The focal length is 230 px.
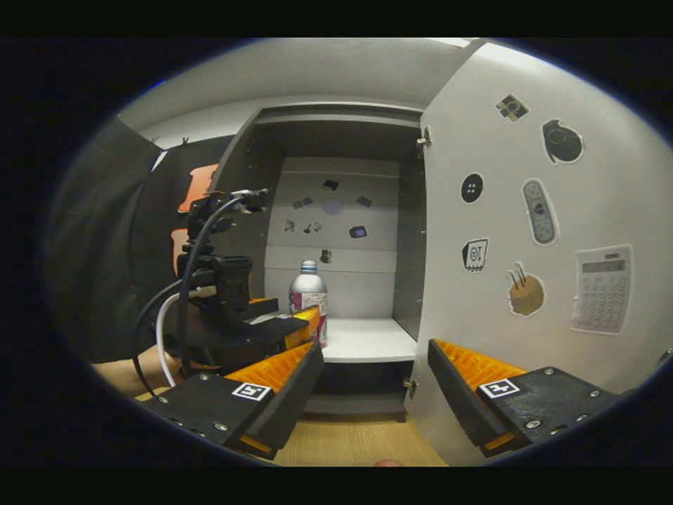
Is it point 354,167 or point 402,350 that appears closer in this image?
point 402,350

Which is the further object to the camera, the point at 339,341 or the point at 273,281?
the point at 273,281

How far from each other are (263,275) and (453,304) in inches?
7.78

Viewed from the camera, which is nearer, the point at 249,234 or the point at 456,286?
the point at 456,286

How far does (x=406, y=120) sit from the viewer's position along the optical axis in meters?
0.157

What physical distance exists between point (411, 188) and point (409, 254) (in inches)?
2.89

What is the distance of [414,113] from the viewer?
0.514ft

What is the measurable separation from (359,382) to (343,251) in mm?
162

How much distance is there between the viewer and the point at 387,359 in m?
0.134

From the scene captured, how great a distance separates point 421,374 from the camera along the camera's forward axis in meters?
0.122

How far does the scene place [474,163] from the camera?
8.3cm

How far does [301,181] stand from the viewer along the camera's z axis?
25.2cm

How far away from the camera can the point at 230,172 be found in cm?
14.4

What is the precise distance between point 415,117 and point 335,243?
0.168 meters

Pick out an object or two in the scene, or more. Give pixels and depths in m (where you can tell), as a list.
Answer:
- wooden tabletop [357,442]
- door [553,210]
- bottle [308,287]: 0.141 m

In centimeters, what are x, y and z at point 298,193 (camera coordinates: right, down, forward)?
(-4.6, -7.7, 25.1)

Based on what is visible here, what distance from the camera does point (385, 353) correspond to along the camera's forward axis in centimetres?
13.9

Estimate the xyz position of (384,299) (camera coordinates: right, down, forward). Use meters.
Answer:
(0.052, 0.058, 0.235)
